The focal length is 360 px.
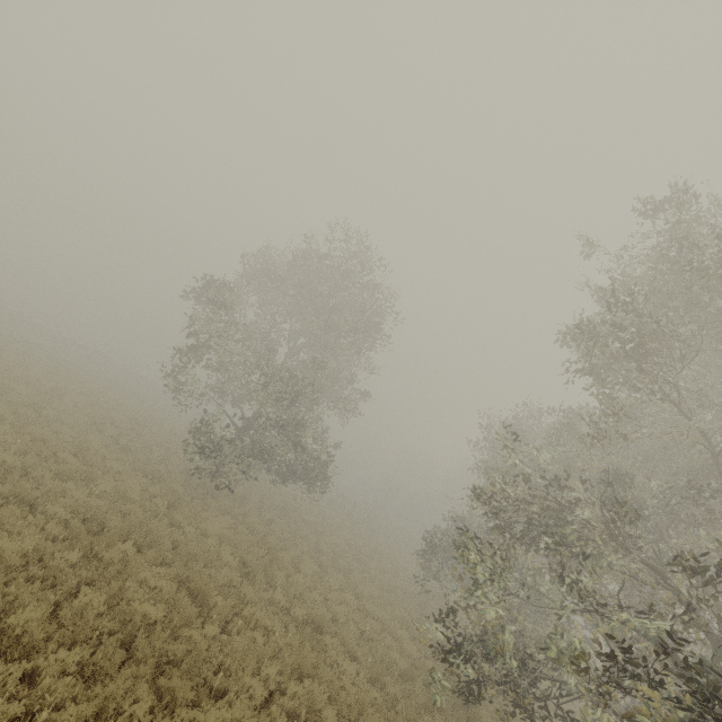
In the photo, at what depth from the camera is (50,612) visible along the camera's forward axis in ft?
20.3

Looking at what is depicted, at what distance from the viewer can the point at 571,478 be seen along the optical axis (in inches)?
570

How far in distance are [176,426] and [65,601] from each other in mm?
26884

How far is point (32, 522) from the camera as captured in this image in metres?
8.18

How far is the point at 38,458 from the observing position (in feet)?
37.0

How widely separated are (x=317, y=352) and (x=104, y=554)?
19.3 m

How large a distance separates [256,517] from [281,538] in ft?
5.29

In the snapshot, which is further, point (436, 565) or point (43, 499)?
point (436, 565)

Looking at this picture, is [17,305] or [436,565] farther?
[17,305]

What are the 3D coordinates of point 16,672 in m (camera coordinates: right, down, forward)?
(-4.61, 4.17, 4.82)

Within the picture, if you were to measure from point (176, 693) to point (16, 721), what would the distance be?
1977 millimetres

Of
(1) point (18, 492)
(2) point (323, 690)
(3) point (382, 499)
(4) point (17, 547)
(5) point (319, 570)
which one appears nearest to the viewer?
(4) point (17, 547)

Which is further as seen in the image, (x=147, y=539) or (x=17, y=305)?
(x=17, y=305)

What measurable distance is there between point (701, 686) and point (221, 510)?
15935mm

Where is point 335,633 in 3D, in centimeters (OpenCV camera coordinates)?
(-79, 846, 1121)

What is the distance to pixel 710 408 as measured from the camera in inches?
412

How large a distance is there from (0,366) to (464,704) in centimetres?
2540

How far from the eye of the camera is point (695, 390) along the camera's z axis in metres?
9.95

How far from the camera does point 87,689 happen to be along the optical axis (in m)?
5.48

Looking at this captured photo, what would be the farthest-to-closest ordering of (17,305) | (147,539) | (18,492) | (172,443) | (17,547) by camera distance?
(17,305) > (172,443) > (147,539) > (18,492) > (17,547)

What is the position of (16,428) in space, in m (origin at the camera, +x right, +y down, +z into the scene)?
(-11.69, 2.28, 12.24)
